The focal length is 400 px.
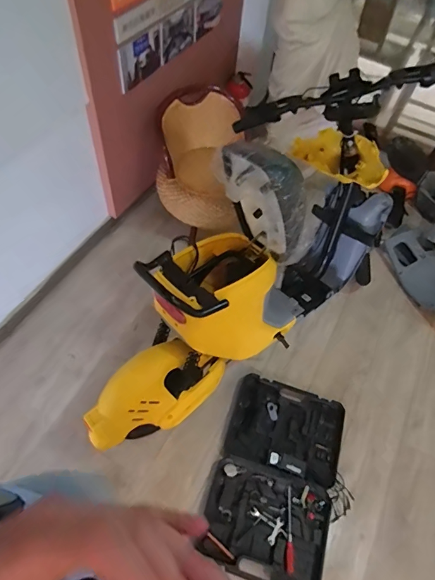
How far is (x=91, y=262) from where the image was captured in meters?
1.746

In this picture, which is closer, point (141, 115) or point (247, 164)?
point (247, 164)

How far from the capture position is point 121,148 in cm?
166.8

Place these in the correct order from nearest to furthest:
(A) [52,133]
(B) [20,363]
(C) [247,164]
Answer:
(C) [247,164], (A) [52,133], (B) [20,363]

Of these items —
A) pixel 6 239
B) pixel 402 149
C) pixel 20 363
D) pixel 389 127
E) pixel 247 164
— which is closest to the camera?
pixel 247 164

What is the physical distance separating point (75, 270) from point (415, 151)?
1.756 metres

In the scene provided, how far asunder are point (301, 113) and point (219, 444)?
166.7 cm

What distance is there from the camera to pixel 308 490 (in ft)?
4.579

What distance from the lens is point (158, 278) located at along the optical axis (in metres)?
1.132

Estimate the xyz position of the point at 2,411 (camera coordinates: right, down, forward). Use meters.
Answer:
(-0.794, 0.451, 1.461)

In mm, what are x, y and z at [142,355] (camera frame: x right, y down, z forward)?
(-238, 208, 1255)

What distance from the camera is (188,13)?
1.620 m

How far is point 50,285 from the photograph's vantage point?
1.677 metres

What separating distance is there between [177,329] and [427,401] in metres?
1.146

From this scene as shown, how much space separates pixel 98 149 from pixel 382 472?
65.16 inches

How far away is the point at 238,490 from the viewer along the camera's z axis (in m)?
1.381

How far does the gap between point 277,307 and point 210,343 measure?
0.398 metres

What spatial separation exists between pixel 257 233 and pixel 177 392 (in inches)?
22.46

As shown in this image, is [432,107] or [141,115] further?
[432,107]

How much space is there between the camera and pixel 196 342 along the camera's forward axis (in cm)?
116.7

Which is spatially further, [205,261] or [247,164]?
[205,261]

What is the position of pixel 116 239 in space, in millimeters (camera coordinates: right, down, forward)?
(-465, -232, 1824)

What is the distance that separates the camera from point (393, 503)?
1.486 meters
